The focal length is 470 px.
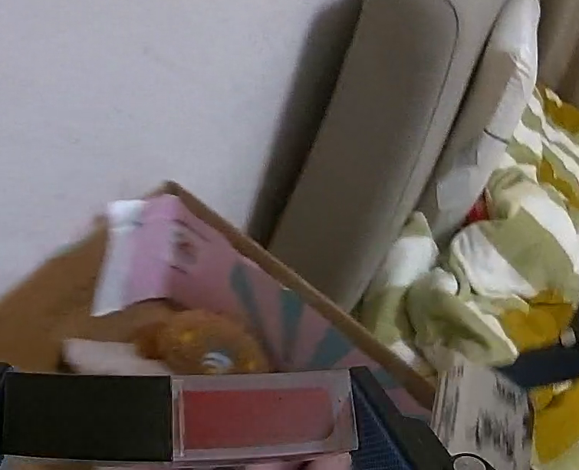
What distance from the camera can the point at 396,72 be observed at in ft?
1.380

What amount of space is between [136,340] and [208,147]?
0.145m

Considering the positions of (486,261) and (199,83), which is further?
(486,261)

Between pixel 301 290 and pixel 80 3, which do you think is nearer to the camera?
pixel 80 3

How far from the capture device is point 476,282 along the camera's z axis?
65.4 centimetres

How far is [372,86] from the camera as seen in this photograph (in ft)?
1.452

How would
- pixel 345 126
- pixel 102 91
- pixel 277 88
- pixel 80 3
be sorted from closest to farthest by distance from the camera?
pixel 80 3
pixel 102 91
pixel 277 88
pixel 345 126

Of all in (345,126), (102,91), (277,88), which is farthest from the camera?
(345,126)

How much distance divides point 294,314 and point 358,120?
10.59 inches

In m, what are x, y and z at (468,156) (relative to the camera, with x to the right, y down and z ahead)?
(0.273, -0.117, 0.674)

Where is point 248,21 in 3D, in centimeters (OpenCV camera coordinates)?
(-2.2, -14.2, 29.3)

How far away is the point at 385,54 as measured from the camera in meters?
0.418

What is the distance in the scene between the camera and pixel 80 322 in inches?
10.48

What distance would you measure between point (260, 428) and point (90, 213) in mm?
198

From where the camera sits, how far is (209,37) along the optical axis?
0.864ft

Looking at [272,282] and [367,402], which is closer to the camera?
[367,402]

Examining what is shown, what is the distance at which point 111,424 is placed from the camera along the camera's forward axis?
88 millimetres

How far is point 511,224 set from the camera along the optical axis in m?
0.688

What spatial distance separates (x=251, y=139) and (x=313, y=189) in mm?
152

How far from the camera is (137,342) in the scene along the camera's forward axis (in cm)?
27.2

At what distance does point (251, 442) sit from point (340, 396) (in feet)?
0.073

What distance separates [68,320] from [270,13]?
249mm

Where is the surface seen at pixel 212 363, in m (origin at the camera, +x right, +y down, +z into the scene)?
(-0.040, 0.069, 0.248)
